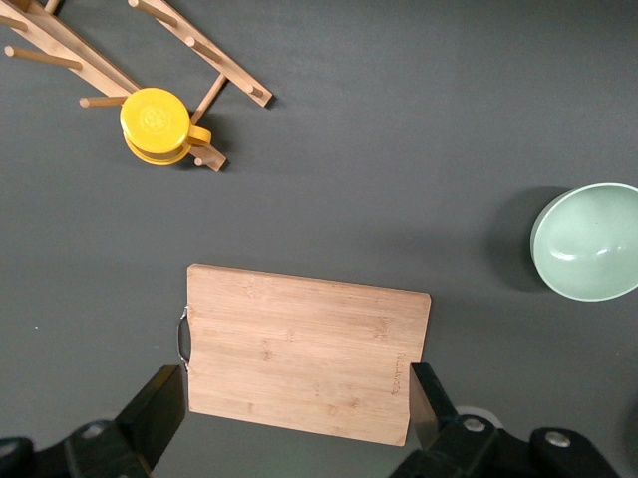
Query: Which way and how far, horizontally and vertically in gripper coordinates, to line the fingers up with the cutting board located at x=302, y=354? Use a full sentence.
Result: To line the gripper up with the cutting board located at x=302, y=354 in its own frame, it should move 1.8 cm left and 12.6 cm down.
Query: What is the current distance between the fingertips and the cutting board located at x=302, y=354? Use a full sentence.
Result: Measured at the fingertips, my distance to the cutting board is 38.8 cm.
